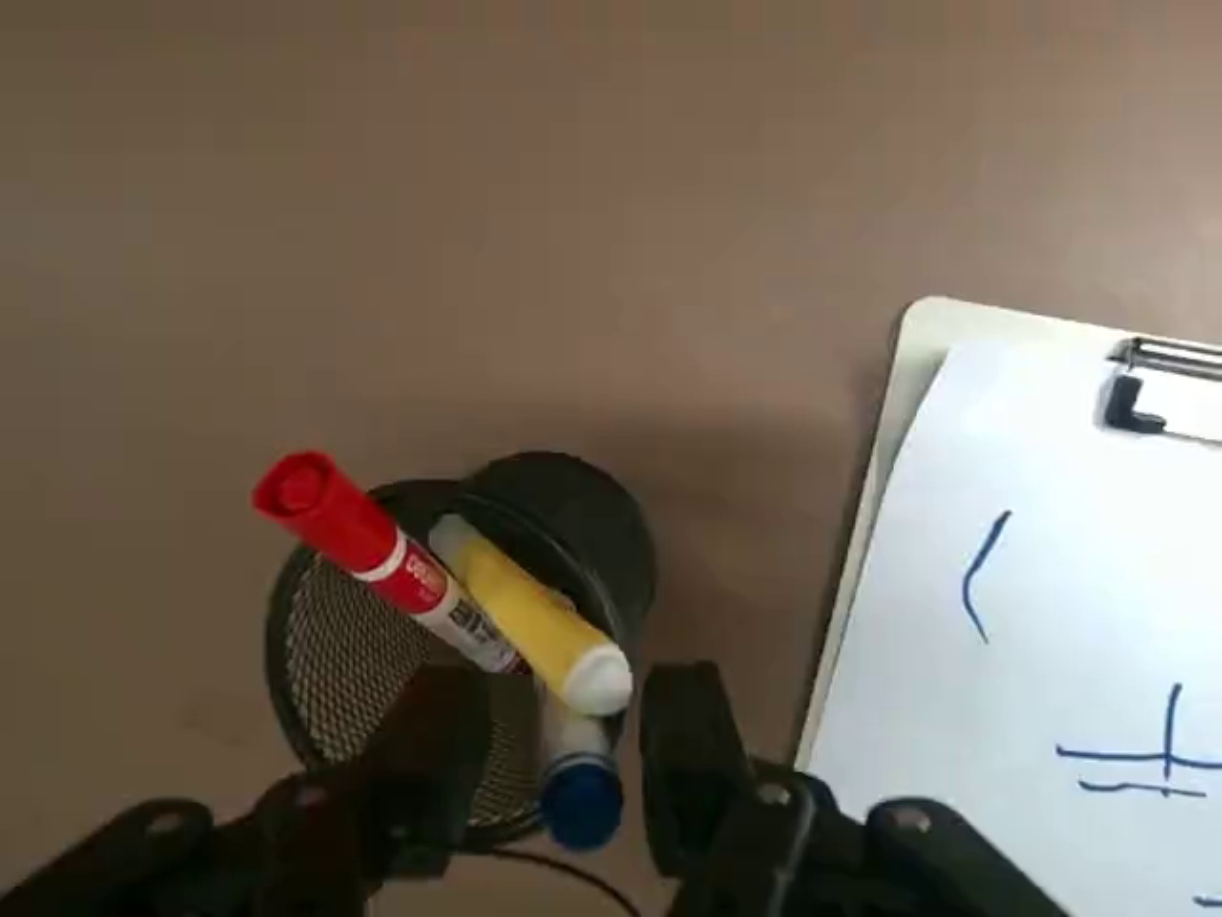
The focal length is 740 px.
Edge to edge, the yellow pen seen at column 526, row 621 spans 1.6 cm.
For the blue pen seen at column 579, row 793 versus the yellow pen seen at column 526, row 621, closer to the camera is the blue pen.
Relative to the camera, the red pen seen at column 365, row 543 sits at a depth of 15.5 cm.
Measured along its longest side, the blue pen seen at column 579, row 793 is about 2.4 cm.
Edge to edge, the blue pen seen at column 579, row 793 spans 1.3 cm.
